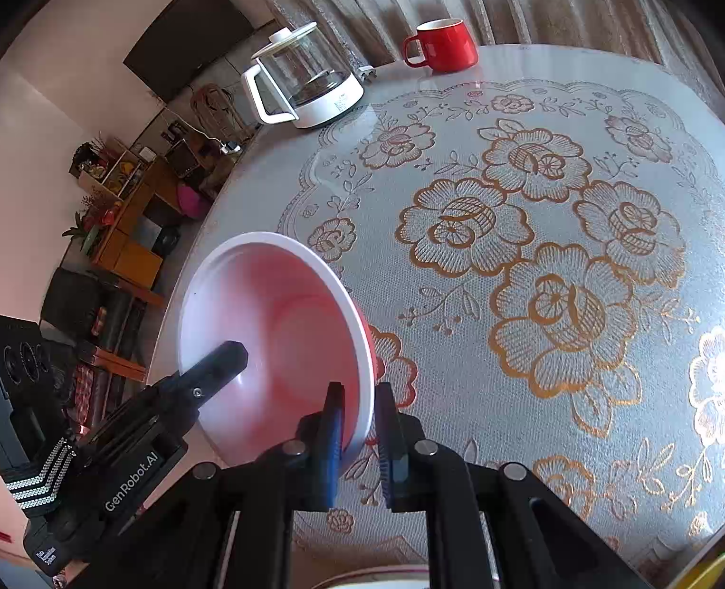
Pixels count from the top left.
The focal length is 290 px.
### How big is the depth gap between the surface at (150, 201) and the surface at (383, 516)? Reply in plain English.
The additional distance from the camera to the surface at (150, 201), beyond the surface at (383, 516), is 2.047 meters.

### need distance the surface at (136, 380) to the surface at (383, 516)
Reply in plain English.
Measured in 3D, the distance from the surface at (136, 380) to the surface at (383, 516) is 2.558 meters.

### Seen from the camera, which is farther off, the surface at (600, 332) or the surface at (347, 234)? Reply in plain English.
Measured from the camera, the farther of the surface at (600, 332) and the surface at (347, 234) is the surface at (347, 234).

